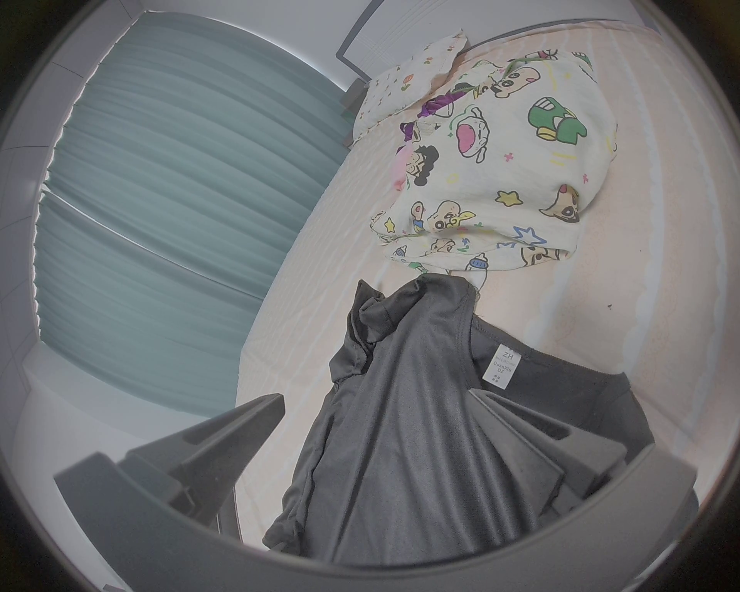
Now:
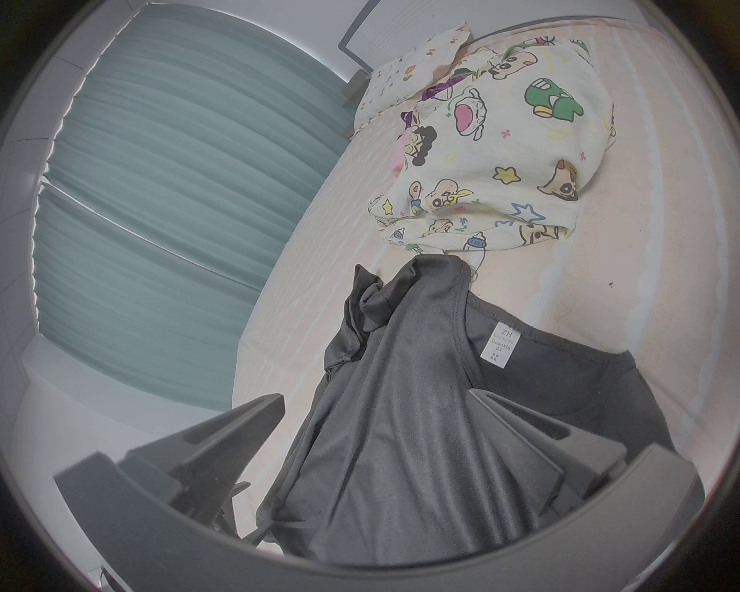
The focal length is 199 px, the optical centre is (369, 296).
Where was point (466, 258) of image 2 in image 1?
[469, 278]
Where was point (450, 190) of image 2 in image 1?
[453, 212]
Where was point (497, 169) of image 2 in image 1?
[500, 192]
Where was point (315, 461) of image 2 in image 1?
[324, 473]
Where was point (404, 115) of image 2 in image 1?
[403, 125]
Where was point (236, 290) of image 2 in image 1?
[237, 299]
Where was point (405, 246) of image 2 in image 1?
[408, 263]
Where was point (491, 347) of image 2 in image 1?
[493, 369]
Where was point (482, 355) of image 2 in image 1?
[484, 376]
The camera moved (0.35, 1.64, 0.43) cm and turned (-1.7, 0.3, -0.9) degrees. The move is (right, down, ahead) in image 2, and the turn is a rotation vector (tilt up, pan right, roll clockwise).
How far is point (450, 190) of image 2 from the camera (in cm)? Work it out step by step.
In image 1: (453, 212)
Lens distortion: too large to triangulate
Depth ≈ 17.2 cm
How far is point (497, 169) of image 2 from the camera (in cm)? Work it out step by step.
In image 1: (500, 192)
Lens distortion: too large to triangulate
Depth ≈ 12.9 cm
